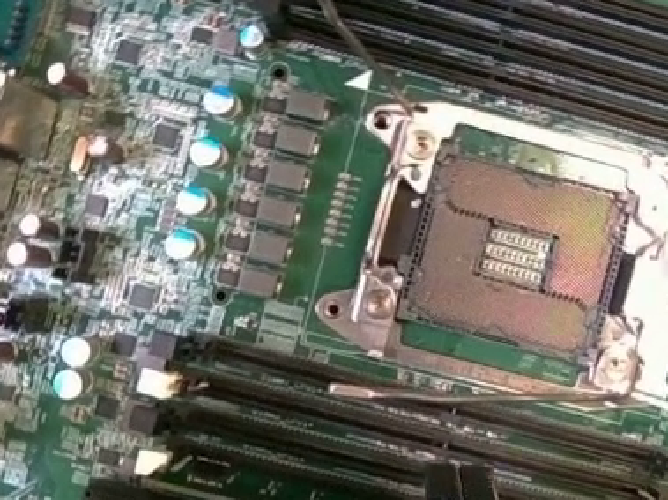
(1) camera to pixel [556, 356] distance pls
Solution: 7.6 inches
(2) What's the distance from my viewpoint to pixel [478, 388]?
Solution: 7.7 inches
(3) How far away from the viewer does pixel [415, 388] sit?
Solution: 7.7 inches
